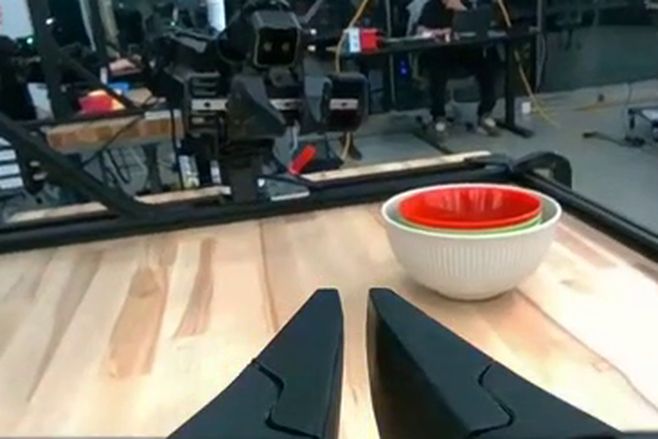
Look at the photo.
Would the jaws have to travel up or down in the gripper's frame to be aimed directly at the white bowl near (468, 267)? Down.
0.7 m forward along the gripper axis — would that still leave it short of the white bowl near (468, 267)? Nope.
